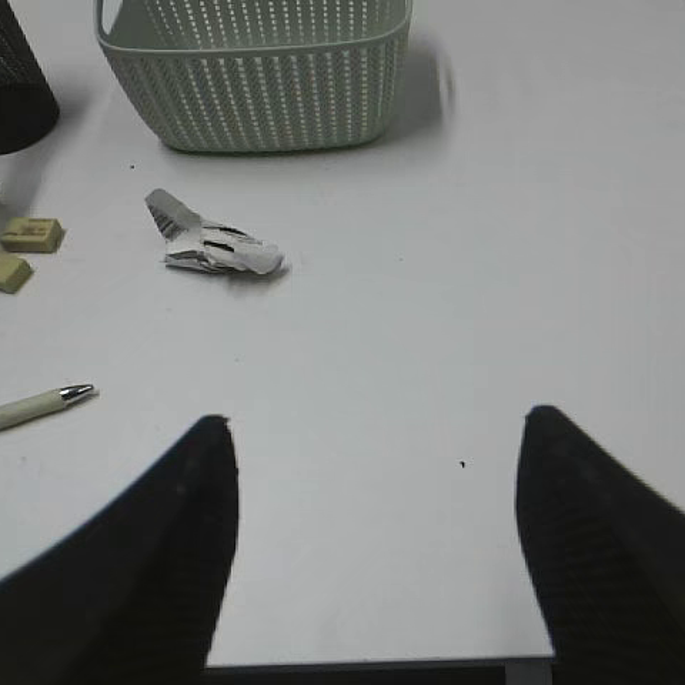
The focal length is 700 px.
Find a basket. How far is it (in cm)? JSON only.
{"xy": [219, 74], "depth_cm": 44.7}
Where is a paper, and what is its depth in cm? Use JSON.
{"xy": [200, 243], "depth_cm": 44.1}
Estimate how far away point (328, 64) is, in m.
0.445
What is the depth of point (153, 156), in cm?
51.6
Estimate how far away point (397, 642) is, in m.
0.313
